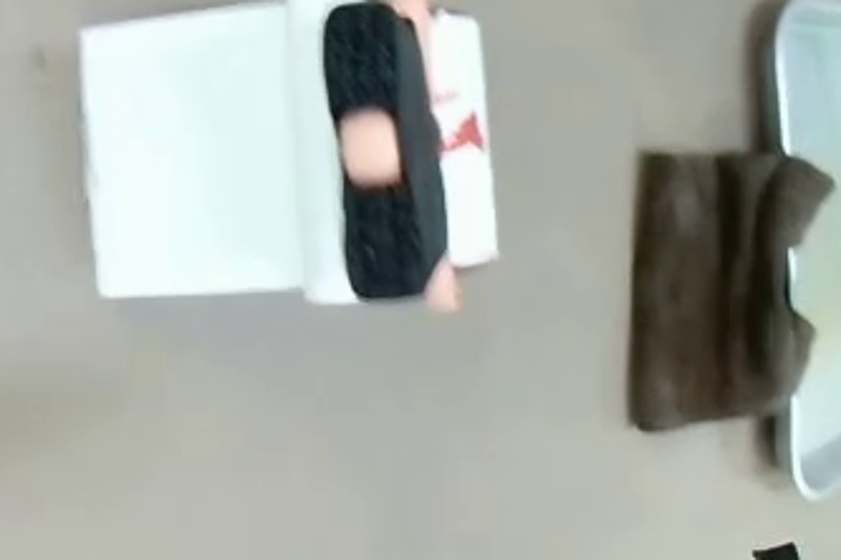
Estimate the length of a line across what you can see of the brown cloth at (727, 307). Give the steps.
Real size: about 16.1 cm
Opposite edges: (720, 417), (737, 155)
Size in pixels = sqrt((737 - 720)^2 + (417 - 155)^2) = 263 px
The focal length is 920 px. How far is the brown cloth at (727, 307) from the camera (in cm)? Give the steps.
Depth = focal length * real size / size in pixels = 920 * 16.1 / 263 = 56.3 cm
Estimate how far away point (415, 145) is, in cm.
24.2
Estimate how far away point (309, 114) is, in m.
0.295
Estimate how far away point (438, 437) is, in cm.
44.1
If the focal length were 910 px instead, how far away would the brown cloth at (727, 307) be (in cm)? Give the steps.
Depth = focal length * real size / size in pixels = 910 * 16.1 / 263 = 55.7 cm
